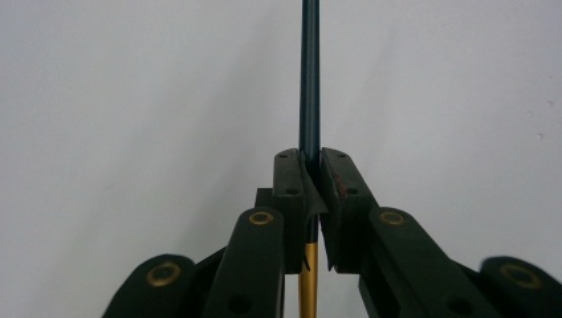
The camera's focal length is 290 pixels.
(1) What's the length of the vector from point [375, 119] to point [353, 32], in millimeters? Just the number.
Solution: 62
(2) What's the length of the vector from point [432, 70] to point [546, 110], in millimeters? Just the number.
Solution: 76
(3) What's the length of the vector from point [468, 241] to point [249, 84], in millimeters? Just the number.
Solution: 170
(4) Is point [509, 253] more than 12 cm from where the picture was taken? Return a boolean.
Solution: true
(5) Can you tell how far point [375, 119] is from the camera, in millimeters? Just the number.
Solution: 186
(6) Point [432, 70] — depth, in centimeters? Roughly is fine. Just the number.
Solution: 19
